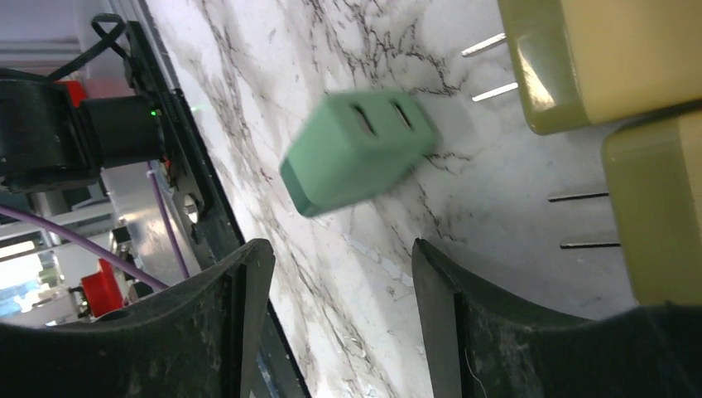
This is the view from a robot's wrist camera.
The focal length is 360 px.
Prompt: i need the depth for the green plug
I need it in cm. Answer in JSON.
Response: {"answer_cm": 11.0}

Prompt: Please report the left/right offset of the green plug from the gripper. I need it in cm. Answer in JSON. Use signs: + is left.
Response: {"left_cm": -0.6}

